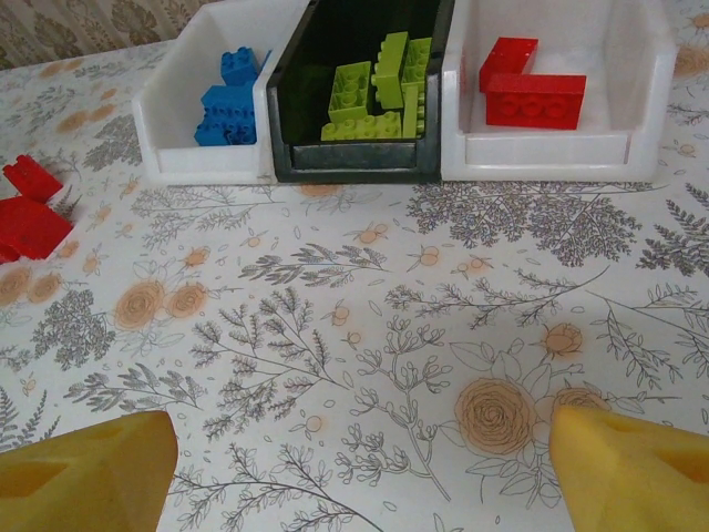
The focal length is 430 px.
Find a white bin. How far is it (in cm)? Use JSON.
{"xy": [614, 41], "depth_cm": 31.0}
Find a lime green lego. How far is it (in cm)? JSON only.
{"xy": [390, 60], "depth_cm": 35.5}
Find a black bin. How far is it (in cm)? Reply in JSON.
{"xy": [340, 32], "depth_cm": 38.2}
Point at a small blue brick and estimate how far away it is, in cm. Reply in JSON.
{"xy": [239, 67], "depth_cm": 39.8}
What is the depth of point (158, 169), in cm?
34.6
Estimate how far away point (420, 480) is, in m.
0.21
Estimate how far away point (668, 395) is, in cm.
20.6
